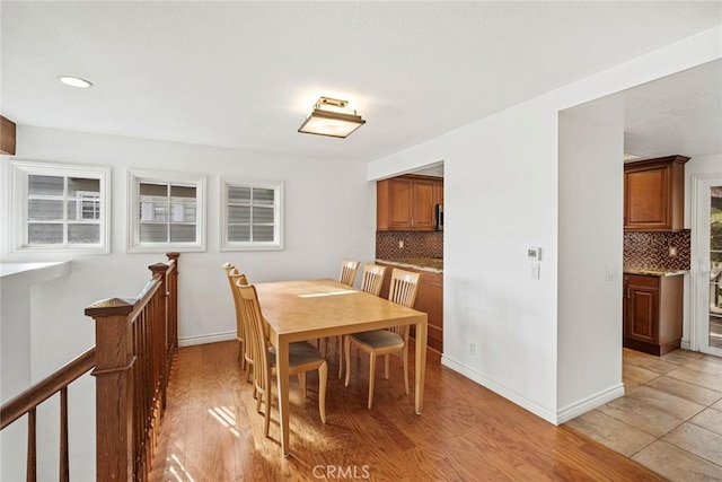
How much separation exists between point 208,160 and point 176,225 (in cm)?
86

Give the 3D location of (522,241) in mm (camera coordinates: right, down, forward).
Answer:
(1254, 0, 2646)

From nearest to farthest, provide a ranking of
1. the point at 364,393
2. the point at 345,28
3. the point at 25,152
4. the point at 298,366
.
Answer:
the point at 345,28, the point at 298,366, the point at 364,393, the point at 25,152

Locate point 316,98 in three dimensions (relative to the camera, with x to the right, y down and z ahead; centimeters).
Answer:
(-35, -110, 265)

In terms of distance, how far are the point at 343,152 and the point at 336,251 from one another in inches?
53.6

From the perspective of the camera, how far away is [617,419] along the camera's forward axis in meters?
2.46

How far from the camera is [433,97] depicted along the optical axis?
2.60 meters

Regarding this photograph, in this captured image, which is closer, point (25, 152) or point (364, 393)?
point (364, 393)

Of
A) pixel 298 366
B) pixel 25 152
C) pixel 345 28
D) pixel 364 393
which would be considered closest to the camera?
pixel 345 28

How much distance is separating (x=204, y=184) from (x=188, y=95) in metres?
1.66

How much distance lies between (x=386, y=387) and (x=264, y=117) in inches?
104

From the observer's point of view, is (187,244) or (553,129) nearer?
(553,129)

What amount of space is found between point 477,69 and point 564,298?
5.49ft

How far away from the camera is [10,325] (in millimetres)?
2891

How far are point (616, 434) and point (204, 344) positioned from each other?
3980 mm

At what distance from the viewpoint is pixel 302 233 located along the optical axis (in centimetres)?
464

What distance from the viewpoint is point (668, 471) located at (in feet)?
6.33

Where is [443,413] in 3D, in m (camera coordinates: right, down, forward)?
(0.61, 1.28, 2.53)

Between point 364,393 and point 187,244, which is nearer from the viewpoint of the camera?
point 364,393

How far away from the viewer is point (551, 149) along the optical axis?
2.42 meters

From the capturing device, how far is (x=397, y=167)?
4.35 metres

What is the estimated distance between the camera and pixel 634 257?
454cm

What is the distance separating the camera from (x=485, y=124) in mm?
2988
